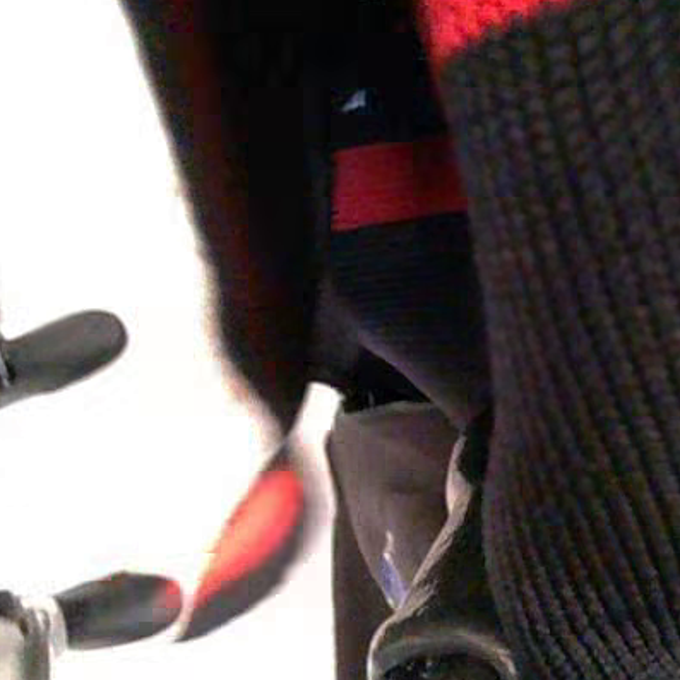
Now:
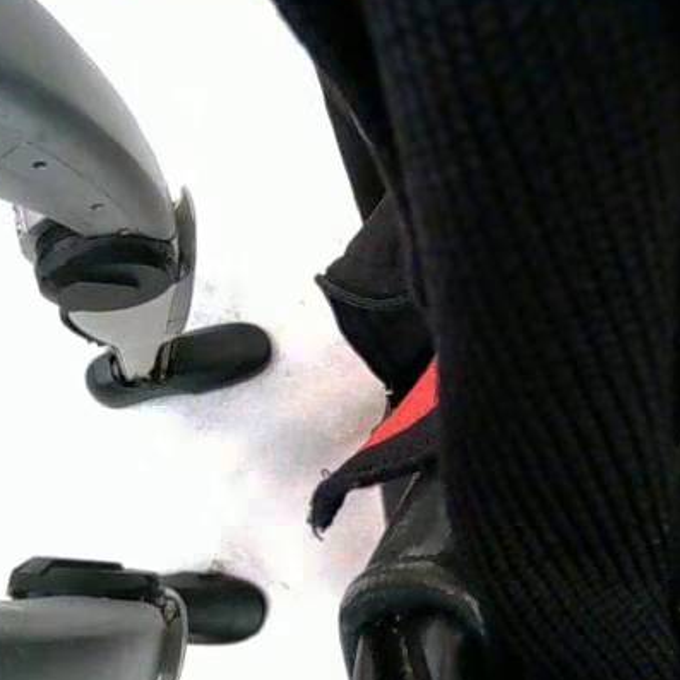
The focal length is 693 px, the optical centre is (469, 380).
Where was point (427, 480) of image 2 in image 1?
on the gripper
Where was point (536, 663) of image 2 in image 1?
on the gripper
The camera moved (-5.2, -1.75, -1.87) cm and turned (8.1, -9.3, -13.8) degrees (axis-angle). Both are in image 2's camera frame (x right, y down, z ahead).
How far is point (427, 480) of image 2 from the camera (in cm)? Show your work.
In image 1: it moves with the camera, so can't triangulate
Estimated depth ≈ 7.3 cm
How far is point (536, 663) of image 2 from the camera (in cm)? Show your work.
In image 1: it moves with the camera, so can't triangulate
Estimated depth ≈ 5.6 cm
